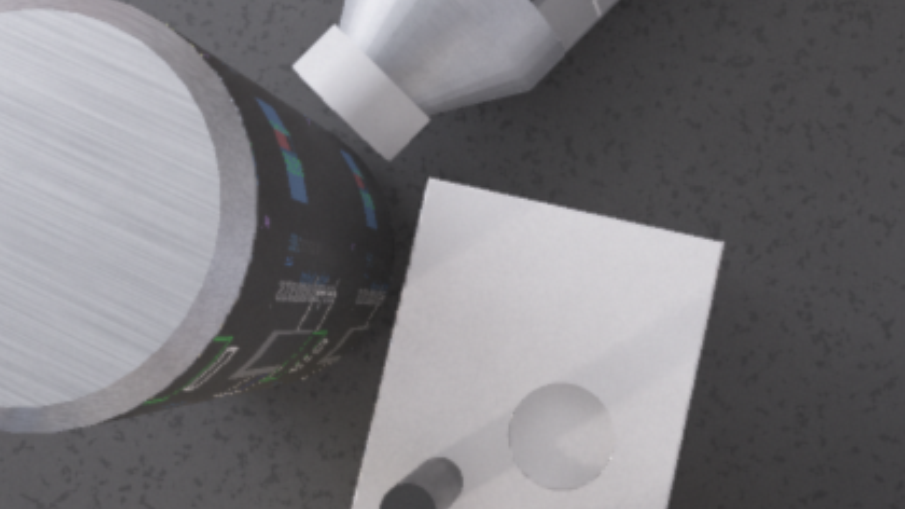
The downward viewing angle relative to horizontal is 82 degrees.
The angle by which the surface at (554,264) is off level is 0 degrees.
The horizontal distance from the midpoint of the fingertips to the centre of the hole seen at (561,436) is 1.4 centimetres.
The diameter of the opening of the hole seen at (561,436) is 2.0 centimetres.
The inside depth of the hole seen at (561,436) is 0.4 centimetres.
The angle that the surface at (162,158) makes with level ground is 0 degrees.
